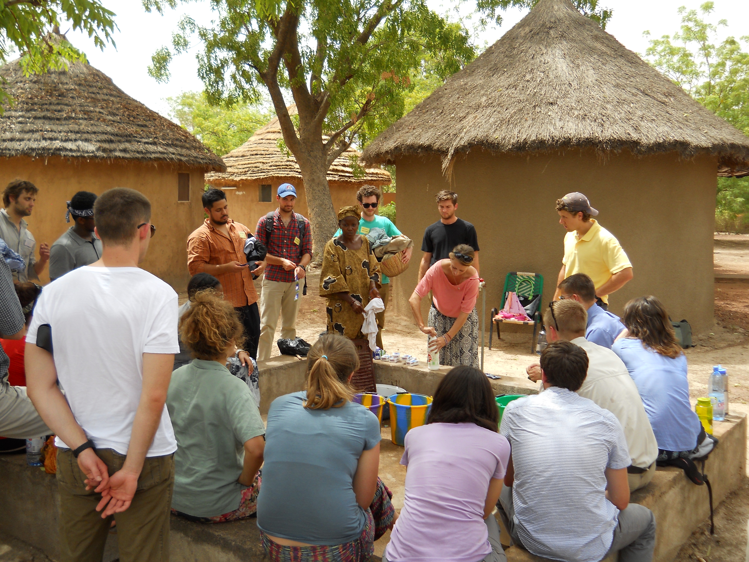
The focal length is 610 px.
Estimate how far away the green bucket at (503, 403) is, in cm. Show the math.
Endpoints: (498, 424), (527, 396)
Physical size ≈ 26.4 cm
Apparent size = √((527 - 498)² + (424 - 396)²) = 40 px
Depth = focal length × physical size / apparent size = 610 × 26.4 / 40 = 402.6 cm
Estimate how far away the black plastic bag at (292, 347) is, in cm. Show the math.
Endpoints: (277, 343), (311, 345)
Physical size ≈ 28.6 cm
Apparent size = √((311 - 277)² + (345 - 343)²) = 34 px
Depth = focal length × physical size / apparent size = 610 × 28.6 / 34 = 513.1 cm
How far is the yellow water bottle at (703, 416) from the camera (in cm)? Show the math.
Endpoints: (708, 397), (708, 433)
Physical size ≈ 22.3 cm
Apparent size = 433 - 397 = 36 px
Depth = focal length × physical size / apparent size = 610 × 22.3 / 36 = 377.9 cm
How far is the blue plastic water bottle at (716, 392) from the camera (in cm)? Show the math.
Endpoints: (717, 364), (719, 420)
Physical size ≈ 36.2 cm
Apparent size = √((719 - 717)² + (420 - 364)²) = 56 px
Depth = focal length × physical size / apparent size = 610 × 36.2 / 56 = 394.3 cm
